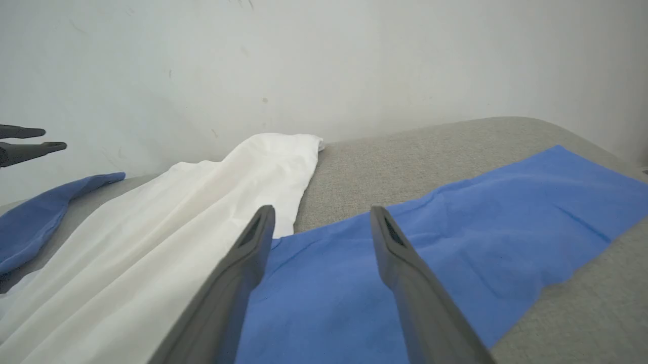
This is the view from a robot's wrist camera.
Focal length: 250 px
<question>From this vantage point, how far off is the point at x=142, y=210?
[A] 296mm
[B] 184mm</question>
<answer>[A]</answer>
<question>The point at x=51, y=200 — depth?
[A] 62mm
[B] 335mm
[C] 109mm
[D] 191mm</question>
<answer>[B]</answer>
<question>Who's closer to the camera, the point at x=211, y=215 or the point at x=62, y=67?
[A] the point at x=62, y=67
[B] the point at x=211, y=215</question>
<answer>[B]</answer>
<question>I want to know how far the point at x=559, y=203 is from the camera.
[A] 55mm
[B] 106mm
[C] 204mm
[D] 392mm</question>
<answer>[C]</answer>
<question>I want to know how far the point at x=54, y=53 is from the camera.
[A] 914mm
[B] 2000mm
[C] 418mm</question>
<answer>[C]</answer>
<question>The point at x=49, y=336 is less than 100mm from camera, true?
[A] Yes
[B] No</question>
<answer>[B]</answer>
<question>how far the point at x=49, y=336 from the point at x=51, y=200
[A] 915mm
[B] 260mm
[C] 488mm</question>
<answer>[B]</answer>
